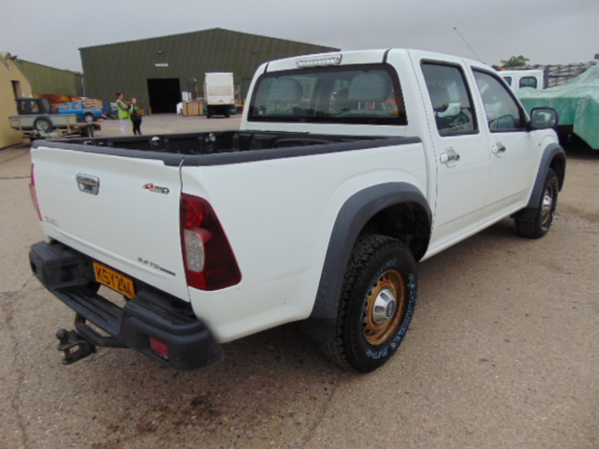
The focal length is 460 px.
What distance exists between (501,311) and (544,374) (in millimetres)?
824

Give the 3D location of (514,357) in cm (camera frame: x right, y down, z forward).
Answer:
(136, 84, 288)

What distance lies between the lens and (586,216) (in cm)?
615

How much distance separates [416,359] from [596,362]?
1095 millimetres

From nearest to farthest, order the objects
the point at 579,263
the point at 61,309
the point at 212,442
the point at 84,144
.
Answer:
1. the point at 212,442
2. the point at 84,144
3. the point at 61,309
4. the point at 579,263

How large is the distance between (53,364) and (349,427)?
1.90 meters

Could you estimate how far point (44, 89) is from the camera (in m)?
40.4

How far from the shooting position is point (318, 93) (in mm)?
3723

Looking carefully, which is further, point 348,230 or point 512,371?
point 512,371

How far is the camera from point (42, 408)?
2.46 metres

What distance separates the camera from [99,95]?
42.2m

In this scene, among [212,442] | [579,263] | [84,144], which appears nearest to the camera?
[212,442]

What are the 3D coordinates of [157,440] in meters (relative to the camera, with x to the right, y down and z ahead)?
(-0.70, 1.06, 2.24)

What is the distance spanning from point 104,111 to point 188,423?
39541 mm

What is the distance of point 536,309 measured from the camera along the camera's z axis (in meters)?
3.52

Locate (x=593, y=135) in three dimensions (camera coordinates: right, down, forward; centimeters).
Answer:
(696, -210, 1077)

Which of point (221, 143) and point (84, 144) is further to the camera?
point (221, 143)

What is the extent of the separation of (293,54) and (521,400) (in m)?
45.7

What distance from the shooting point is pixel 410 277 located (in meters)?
2.87

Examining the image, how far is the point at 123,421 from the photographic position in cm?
237

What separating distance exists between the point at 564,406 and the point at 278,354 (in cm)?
165

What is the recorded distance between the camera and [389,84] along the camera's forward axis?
10.4 feet
